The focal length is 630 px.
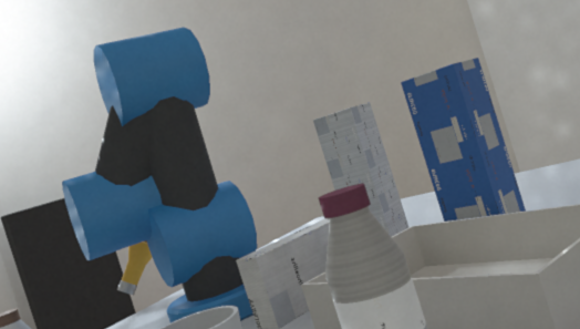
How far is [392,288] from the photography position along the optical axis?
369mm

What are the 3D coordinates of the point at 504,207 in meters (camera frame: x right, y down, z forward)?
(0.239, 0.048, 0.702)

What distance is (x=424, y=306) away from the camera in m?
0.53

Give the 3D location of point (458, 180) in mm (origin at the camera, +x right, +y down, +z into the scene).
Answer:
(192, 18, 715)

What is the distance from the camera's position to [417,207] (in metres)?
1.22

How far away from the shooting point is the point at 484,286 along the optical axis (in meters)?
0.48

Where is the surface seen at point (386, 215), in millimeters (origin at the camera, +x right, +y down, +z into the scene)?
(140, 73, 910)

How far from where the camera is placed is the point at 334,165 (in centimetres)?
92.8

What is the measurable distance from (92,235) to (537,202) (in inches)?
24.72

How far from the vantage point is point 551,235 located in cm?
63.0

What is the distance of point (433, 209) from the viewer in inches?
45.01

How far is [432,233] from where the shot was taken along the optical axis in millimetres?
739

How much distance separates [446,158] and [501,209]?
0.08 meters

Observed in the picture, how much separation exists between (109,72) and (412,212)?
2.120 feet

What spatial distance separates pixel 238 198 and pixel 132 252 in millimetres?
357

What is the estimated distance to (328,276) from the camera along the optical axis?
0.38m
